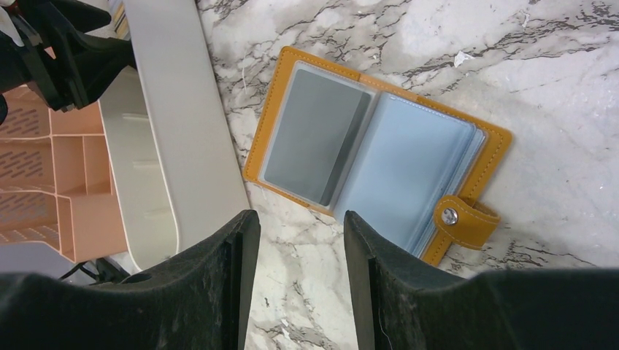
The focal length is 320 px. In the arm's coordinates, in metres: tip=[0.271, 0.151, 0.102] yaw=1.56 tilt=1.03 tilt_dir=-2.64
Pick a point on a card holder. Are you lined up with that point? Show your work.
Card holder: pixel (364, 149)
Where the gripper would land if lowered vertically: (379, 202)
Error right in the image ≈ -0.008 m
Error up in the image ≈ 0.036 m
Image right, in the arm's axes = (cos(yaw), sin(yaw)) = (cos(1.56), sin(1.56)) = (0.011, 1.000)
Image up, in the arm's axes = (-sin(yaw), cos(yaw)) = (-1.000, 0.011)
Move = error right × image right + error up × image up = -0.008 × (0.011, 1.000) + 0.036 × (-1.000, 0.011) = (-0.036, -0.008) m
New position = tip + move = (0.271, 0.151) + (-0.036, -0.008) = (0.235, 0.143) m
Distance to move = √((-0.036)² + (-0.008)²) = 0.037 m
Lined up (within 0.02 m)? 0.037 ≥ 0.02, so no
